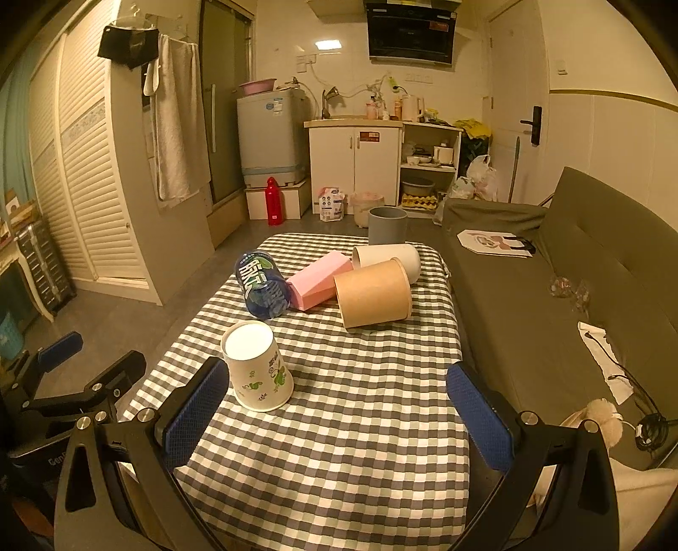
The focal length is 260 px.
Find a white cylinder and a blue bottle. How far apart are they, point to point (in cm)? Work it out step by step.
White cylinder: pixel (365, 255), depth: about 39.2 cm
Blue bottle: pixel (265, 288), depth: about 33.8 cm
Offset in the image plane: about 14.7 cm
Depth offset = 39.2 - 33.8 = 5.4 cm
Distance = sqrt(offset in the image plane^2 + depth offset^2) = sqrt(14.7^2 + 5.4^2) = 15.7 cm
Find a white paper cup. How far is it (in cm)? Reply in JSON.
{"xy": [262, 379], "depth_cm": 22.9}
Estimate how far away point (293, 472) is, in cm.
19.3
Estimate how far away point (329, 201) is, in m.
1.95
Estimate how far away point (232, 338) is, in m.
0.24
